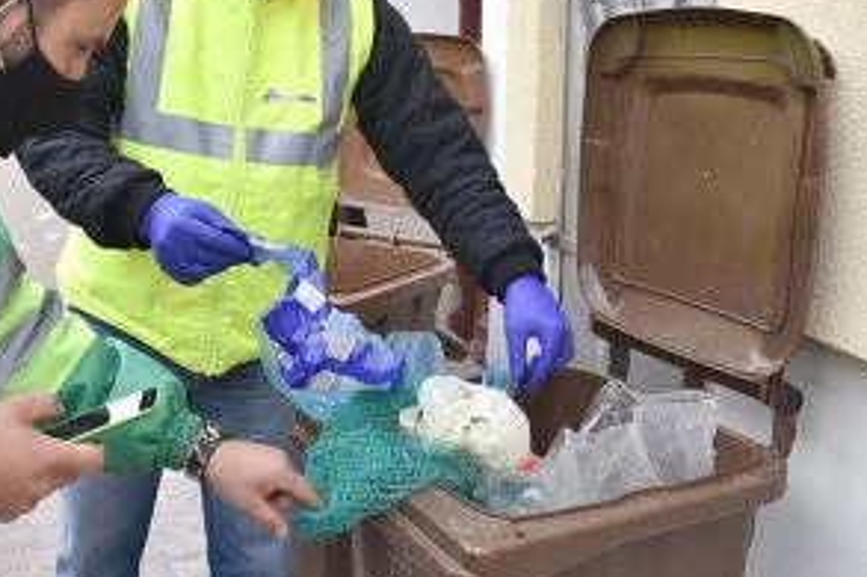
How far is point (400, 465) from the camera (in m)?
1.766
